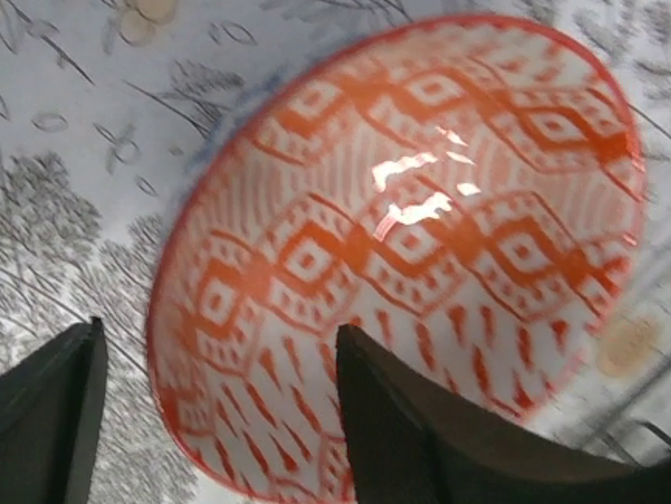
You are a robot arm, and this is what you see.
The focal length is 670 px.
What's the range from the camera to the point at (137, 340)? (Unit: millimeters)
Somewhere near 186 mm.
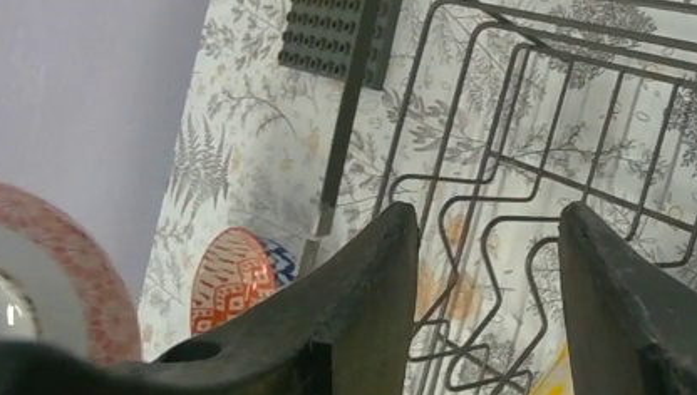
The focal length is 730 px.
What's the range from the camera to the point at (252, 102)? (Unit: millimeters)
Somewhere near 653 mm.
